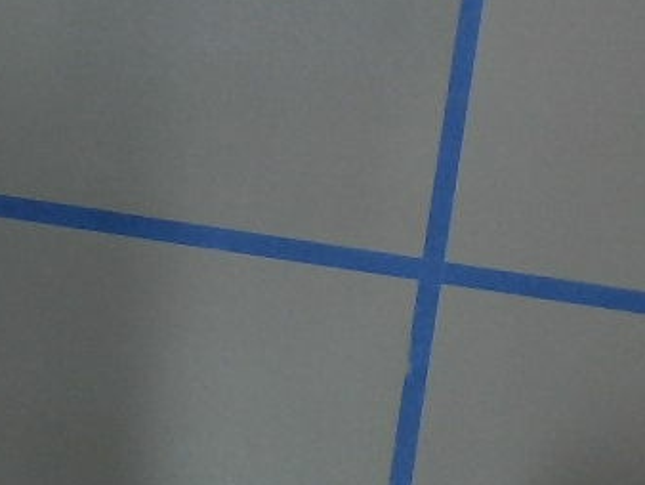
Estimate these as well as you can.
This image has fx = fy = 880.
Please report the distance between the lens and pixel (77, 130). 380 millimeters
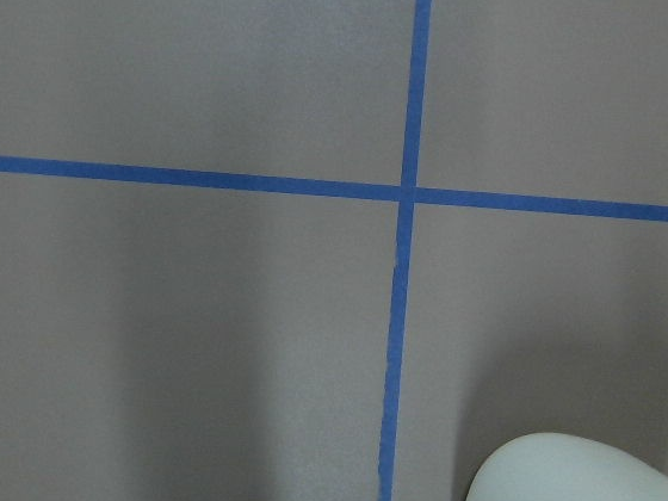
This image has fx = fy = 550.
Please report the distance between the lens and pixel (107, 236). 351 millimeters
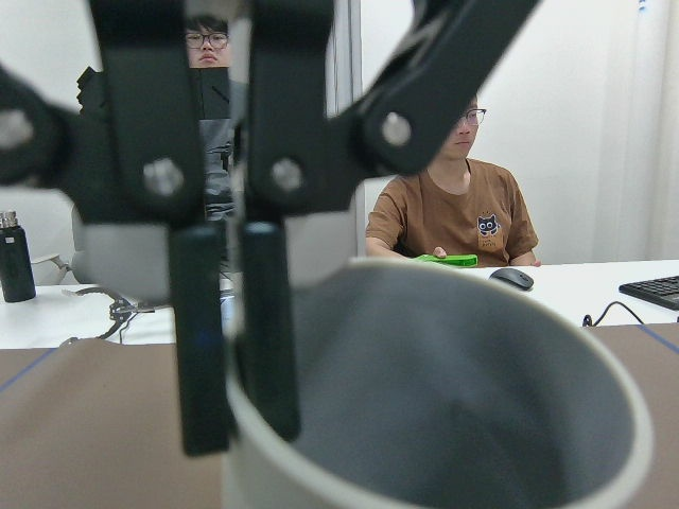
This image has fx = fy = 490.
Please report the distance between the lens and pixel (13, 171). 80 millimeters
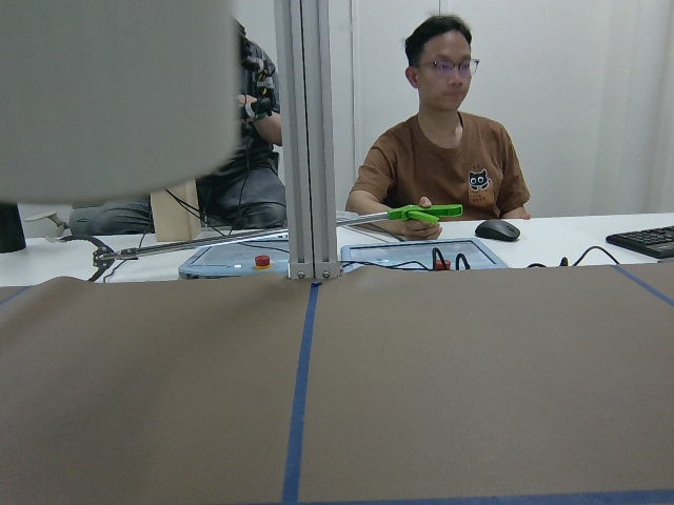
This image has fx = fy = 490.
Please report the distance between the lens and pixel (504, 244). 1124 millimeters
